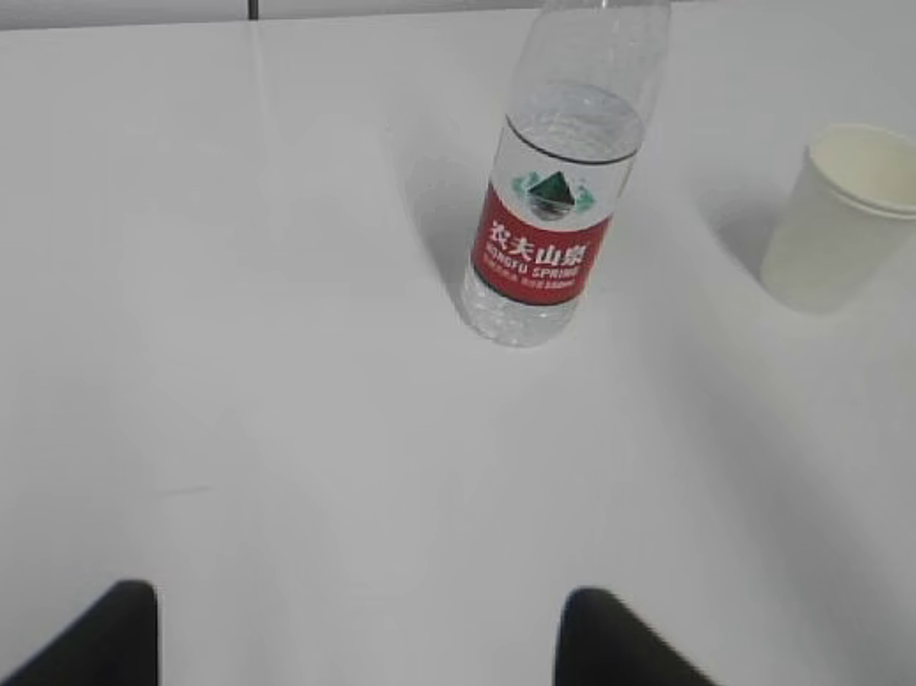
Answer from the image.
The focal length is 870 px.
The end effector points straight at the paper cup after shifting 246 millimeters to the right and 1 millimeter up.
The end effector points straight at the bottle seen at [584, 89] after shifting 91 millimeters to the right and 61 millimeters up.
The z-distance from the camera to the bottle is 356 millimeters.
Moving straight along its axis, the tool tip reaches the level of the paper cup after 342 millimeters.
